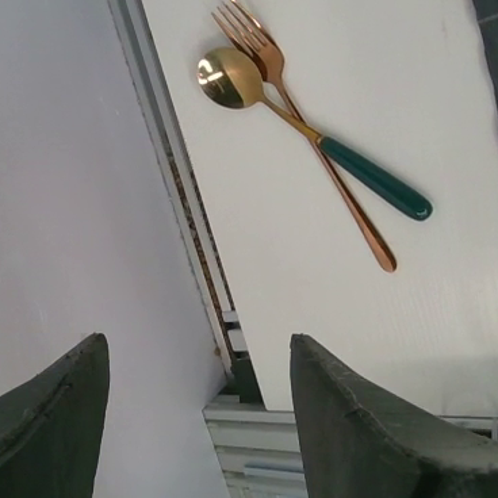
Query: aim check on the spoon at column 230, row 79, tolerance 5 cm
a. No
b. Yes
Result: a
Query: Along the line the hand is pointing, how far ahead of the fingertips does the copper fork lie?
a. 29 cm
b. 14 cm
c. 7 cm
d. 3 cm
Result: a
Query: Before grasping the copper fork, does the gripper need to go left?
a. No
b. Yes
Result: a
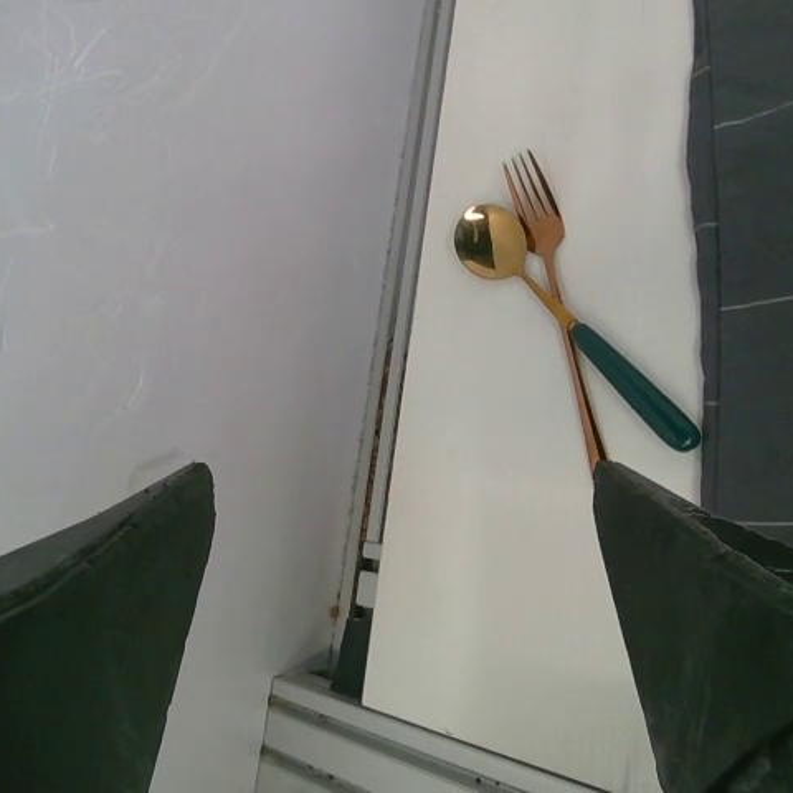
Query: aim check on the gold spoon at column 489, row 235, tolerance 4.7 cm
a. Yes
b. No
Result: b
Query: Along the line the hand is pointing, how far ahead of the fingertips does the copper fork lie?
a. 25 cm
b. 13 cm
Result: a
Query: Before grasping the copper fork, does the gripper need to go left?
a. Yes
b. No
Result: b
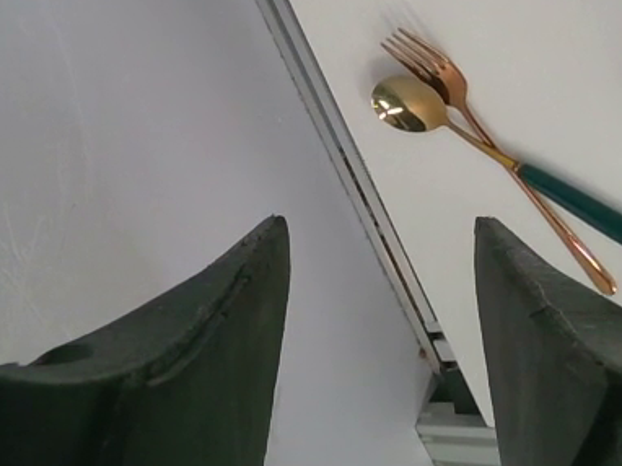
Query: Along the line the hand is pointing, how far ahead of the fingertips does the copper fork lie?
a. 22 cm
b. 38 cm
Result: a
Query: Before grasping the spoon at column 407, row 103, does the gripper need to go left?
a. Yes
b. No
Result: b
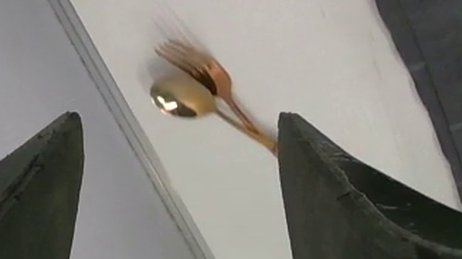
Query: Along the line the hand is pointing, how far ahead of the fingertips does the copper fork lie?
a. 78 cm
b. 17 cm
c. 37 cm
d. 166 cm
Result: b
